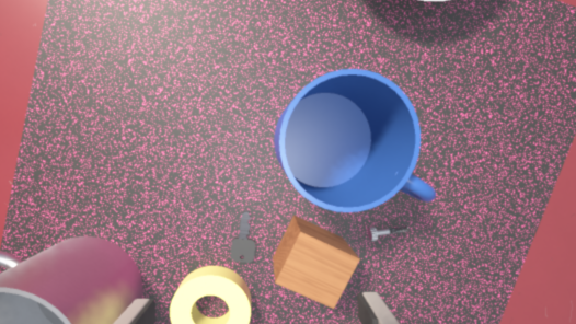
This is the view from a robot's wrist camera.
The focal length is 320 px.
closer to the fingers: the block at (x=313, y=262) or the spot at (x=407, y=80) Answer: The block at (x=313, y=262)
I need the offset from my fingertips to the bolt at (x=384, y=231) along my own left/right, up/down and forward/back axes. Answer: 102 mm right / 3 mm up / 123 mm forward
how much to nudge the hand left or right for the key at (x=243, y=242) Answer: 18 mm left
